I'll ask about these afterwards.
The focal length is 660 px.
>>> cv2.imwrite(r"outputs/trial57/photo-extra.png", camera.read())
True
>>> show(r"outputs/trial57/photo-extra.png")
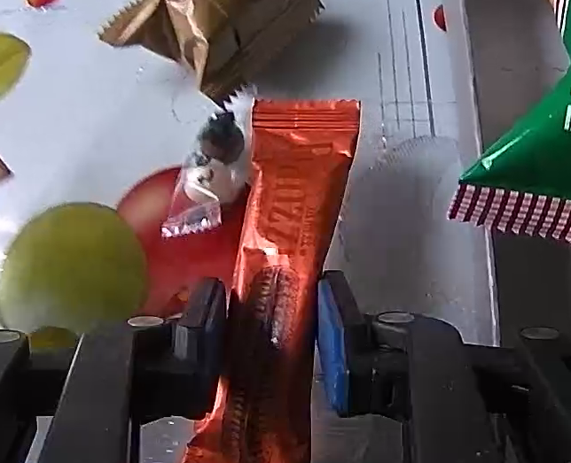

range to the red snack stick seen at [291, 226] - 15.1 centimeters.
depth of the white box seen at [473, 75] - 17.3 centimeters.
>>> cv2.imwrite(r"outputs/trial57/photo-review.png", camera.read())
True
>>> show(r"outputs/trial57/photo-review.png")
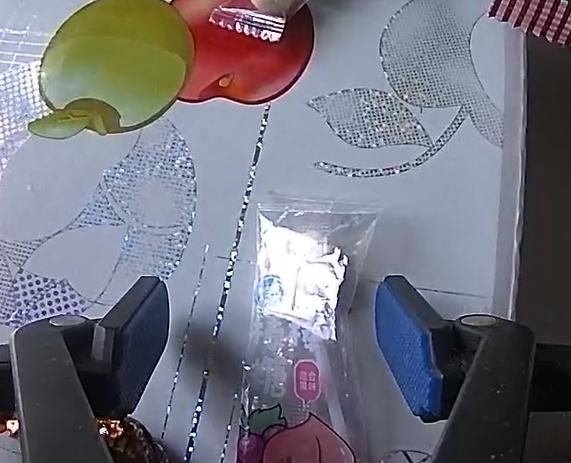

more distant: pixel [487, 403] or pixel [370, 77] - Pixel [370, 77].
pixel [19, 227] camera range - 18.9 centimeters.
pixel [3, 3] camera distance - 21.9 centimeters.
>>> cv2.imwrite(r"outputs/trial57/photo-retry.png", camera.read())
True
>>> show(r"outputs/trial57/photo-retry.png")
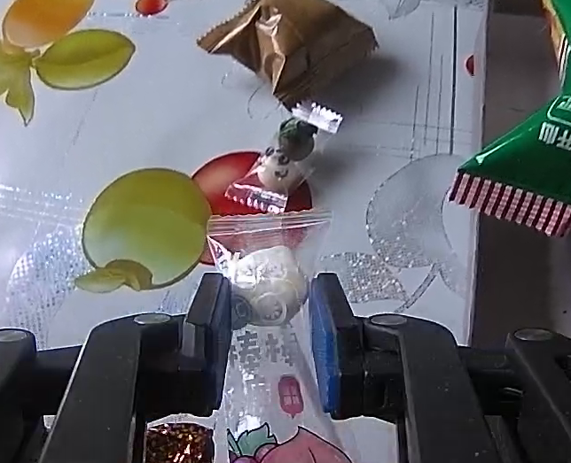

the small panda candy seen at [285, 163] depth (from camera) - 25.4 centimeters.
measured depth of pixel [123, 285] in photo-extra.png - 20.2 centimeters.
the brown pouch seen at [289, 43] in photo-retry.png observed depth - 26.3 centimeters.
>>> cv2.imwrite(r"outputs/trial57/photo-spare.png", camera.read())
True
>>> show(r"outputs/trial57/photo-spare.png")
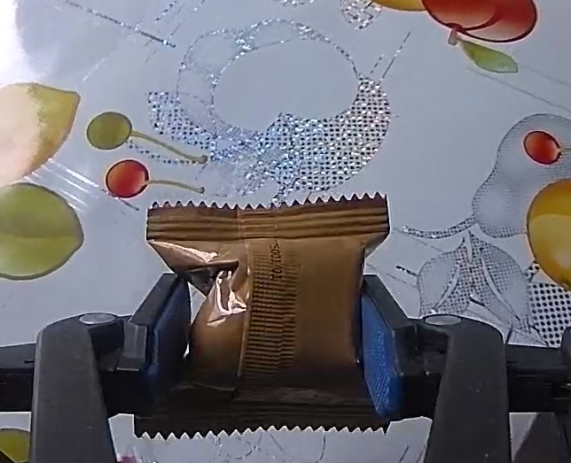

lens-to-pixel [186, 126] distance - 26.9 centimeters.
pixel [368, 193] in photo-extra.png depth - 20.6 centimeters.
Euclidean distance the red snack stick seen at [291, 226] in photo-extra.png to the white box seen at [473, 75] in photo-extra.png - 6.9 centimeters.
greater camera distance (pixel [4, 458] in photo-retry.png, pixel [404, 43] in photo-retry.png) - Pixel [404, 43] in photo-retry.png.
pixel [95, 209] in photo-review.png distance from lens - 19.0 centimeters.
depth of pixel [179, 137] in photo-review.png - 19.6 centimeters.
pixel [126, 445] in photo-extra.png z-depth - 6.8 centimeters.
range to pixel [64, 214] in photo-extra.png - 21.4 centimeters.
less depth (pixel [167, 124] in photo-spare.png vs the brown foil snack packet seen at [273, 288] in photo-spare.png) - The brown foil snack packet seen at [273, 288] in photo-spare.png.
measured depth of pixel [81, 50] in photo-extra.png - 24.2 centimeters.
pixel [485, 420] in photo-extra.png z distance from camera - 7.2 centimeters.
